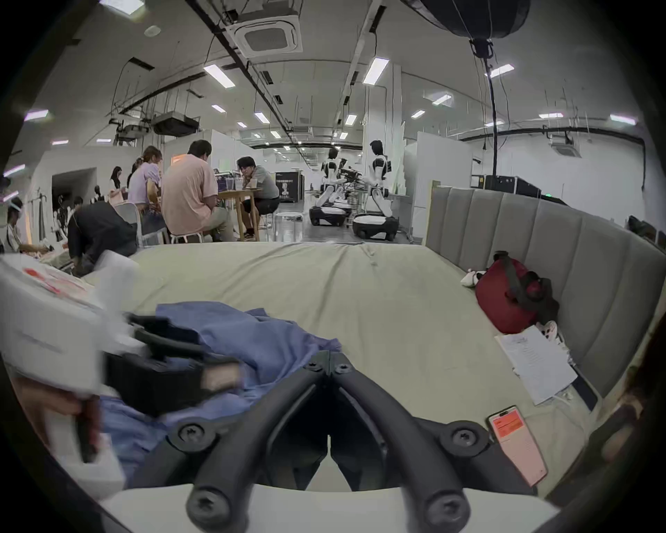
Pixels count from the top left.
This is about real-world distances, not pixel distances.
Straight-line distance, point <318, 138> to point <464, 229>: twenty-seven feet.
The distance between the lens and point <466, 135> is seventeen feet.
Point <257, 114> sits eighteen feet from the camera.
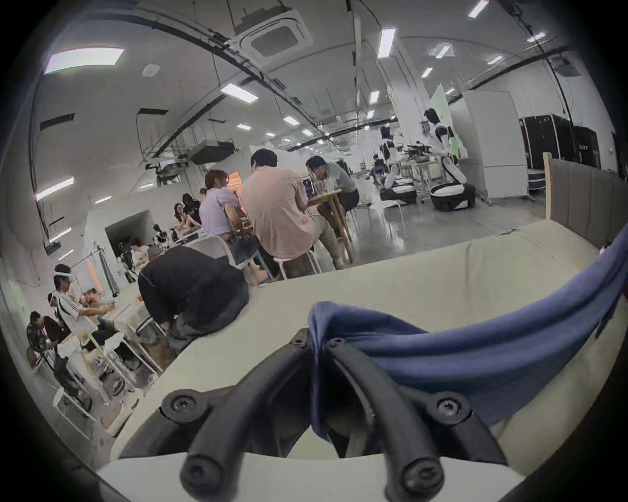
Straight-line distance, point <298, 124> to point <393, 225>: twenty-two feet.
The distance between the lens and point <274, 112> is nineteen feet.
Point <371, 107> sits eighteen feet from the camera.
